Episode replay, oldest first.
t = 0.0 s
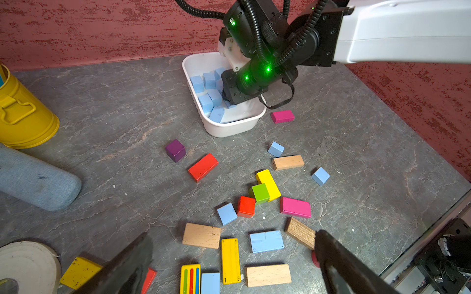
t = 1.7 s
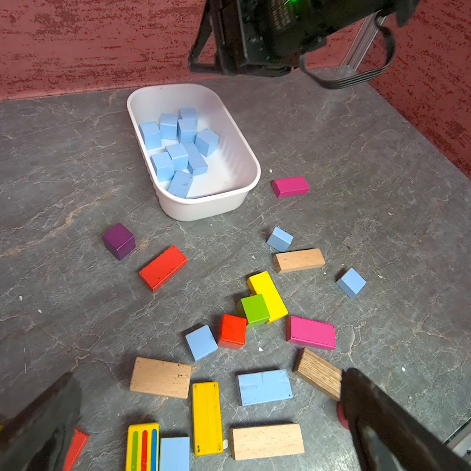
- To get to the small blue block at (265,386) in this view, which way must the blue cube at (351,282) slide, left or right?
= left
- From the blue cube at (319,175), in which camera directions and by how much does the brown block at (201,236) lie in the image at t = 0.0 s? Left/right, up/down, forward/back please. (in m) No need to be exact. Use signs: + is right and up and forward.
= -0.25, -0.07, -0.11
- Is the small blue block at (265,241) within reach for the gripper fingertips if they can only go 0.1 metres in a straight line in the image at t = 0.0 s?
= Nope.
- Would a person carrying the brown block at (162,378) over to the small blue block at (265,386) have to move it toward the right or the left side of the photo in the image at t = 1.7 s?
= right
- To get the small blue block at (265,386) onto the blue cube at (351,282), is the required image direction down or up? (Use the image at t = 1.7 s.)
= up
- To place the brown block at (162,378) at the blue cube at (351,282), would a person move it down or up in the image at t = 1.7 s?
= up
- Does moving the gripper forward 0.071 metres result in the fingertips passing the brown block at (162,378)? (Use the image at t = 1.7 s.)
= Nope.
